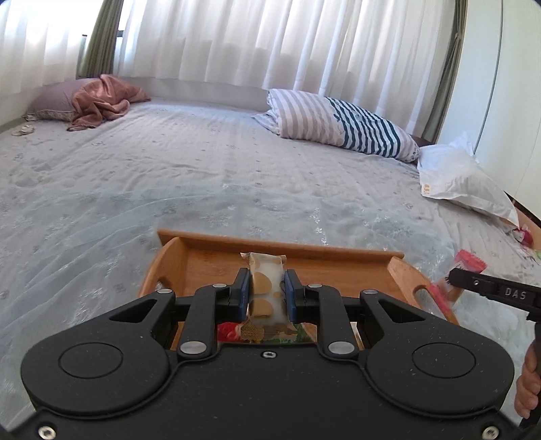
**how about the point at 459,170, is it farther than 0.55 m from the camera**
Yes

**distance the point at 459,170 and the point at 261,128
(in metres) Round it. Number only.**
0.89

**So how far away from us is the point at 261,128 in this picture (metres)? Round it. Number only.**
1.08

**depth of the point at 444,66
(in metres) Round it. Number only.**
1.31

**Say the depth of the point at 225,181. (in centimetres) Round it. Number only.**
50

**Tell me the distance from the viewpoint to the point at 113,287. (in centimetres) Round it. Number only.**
22

